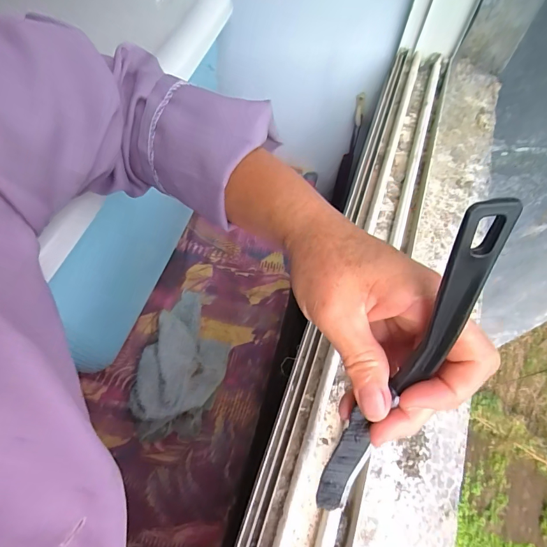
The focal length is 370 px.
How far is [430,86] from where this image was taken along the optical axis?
20.73 inches

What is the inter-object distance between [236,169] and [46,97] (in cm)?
11.7

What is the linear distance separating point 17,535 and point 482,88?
2.266 feet

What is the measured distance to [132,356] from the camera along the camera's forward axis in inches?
23.96

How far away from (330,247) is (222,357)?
18.28 inches

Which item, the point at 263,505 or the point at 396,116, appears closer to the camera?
the point at 263,505

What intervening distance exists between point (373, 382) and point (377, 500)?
0.169 metres

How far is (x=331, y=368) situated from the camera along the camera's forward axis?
1.039 ft

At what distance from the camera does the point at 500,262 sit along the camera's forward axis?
1.128m

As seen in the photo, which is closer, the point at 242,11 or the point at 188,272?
the point at 242,11

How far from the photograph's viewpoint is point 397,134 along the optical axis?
47.5 cm

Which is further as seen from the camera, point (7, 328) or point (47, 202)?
point (47, 202)

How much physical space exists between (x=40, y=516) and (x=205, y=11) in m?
0.570

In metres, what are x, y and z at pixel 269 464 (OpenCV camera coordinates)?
(-0.003, 0.153, 0.295)

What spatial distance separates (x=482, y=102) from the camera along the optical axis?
52.5 cm

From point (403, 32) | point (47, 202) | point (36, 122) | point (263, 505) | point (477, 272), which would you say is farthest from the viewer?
point (403, 32)

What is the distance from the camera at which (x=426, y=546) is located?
0.925 ft

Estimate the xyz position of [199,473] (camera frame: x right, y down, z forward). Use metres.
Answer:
(-0.107, 0.287, 0.529)

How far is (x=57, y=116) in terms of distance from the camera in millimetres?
225

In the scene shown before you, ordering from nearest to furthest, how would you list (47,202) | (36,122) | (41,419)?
(41,419)
(36,122)
(47,202)

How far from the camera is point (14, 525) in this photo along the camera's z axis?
187 millimetres

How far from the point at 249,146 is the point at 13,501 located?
0.237 meters

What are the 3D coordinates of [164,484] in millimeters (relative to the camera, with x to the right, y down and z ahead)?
(-154, 296, 517)
